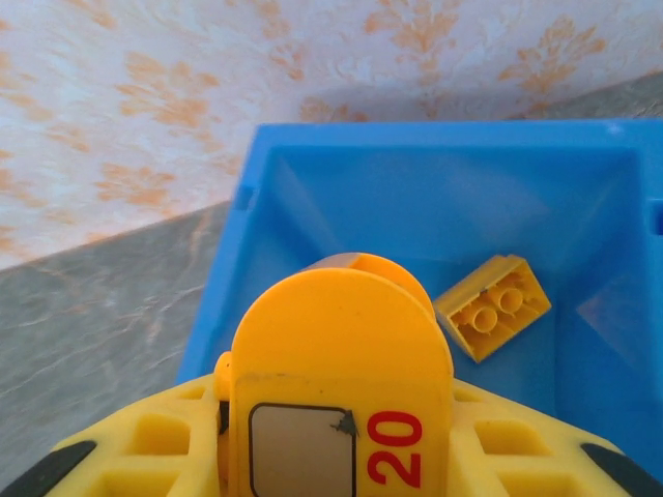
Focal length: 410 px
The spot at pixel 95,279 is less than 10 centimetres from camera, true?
No
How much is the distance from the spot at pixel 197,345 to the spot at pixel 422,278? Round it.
Approx. 14 centimetres
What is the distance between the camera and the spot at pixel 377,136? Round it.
Approx. 16 centimetres
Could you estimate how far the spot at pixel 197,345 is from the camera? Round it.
Approx. 14 centimetres
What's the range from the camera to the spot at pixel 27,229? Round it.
Approx. 31 centimetres
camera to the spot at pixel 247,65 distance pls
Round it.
Approx. 21 centimetres
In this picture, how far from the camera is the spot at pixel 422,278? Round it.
Approx. 24 centimetres
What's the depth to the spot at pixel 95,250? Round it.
Approx. 32 centimetres
